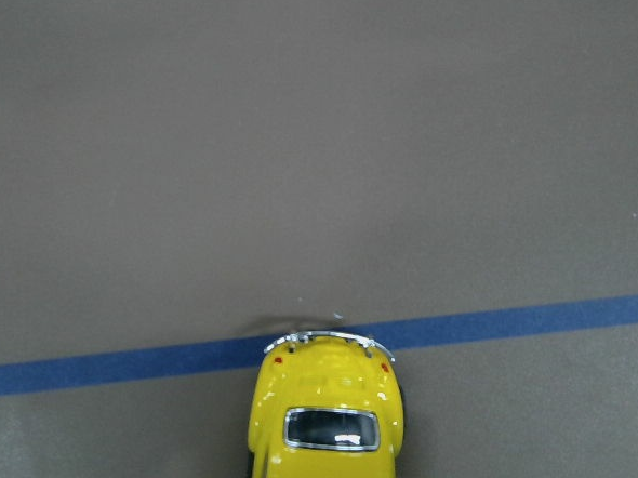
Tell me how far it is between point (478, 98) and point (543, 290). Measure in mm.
77
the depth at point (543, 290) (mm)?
188
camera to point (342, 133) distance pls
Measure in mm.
187
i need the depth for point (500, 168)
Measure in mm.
190
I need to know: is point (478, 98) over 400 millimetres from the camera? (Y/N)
N
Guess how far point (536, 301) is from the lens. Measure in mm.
187
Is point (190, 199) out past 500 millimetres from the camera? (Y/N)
N
